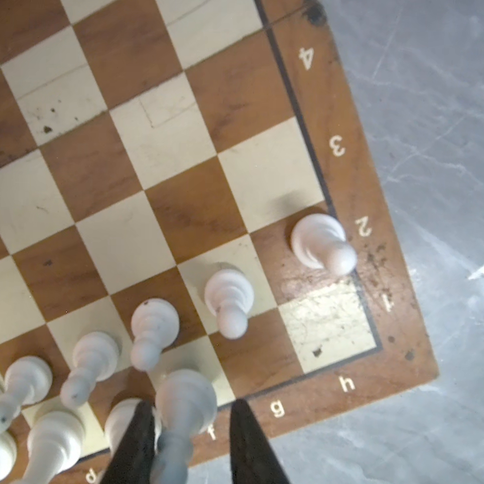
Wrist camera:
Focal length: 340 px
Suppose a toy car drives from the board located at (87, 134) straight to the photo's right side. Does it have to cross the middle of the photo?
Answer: yes
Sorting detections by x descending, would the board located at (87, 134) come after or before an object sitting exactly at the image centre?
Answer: after
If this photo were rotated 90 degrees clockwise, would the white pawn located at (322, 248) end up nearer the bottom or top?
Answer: bottom
